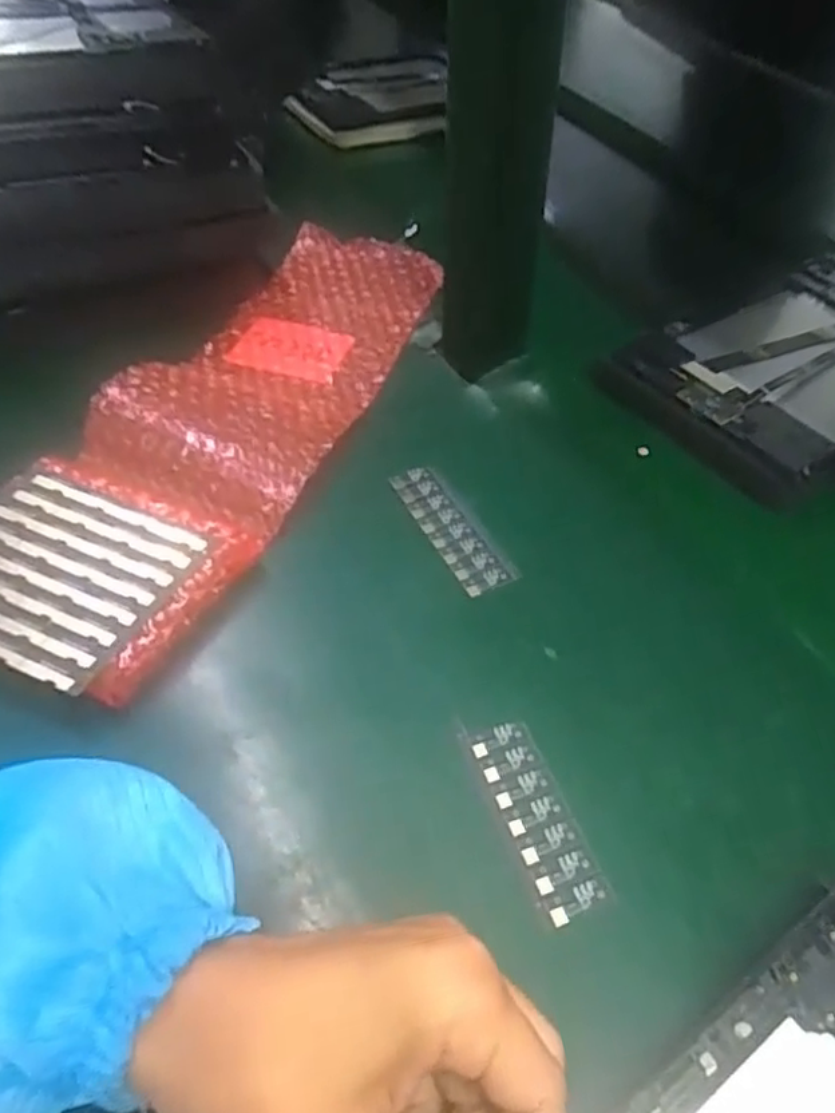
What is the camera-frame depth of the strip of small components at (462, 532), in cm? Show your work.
Edge pixels: (409, 469), (496, 588)
True span across the line of sight ≈ 7.8 cm
Apparent span = √((496 - 409)² + (588 - 469)²) = 147 px
Focal length ≈ 790 px
Distance from the camera = focal length · true span / apparent span = 790 · 7.8 / 147 = 41.9 cm
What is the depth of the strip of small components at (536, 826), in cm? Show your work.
Edge pixels: (489, 728), (581, 915)
True span across the line of sight ≈ 8.3 cm
Apparent span = √((581 - 489)² + (915 - 728)²) = 208 px
Distance from the camera = focal length · true span / apparent span = 790 · 8.3 / 208 = 31.5 cm
